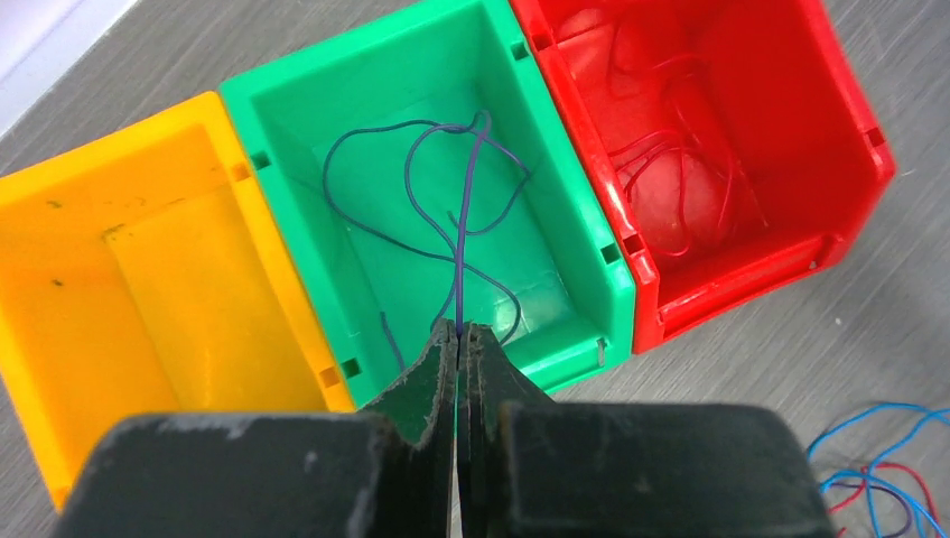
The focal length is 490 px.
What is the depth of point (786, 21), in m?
0.207
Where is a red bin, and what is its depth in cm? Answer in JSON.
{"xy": [717, 114], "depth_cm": 27.1}
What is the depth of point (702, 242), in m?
0.273
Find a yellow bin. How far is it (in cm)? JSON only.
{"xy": [159, 319], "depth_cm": 25.9}
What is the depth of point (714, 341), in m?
0.275
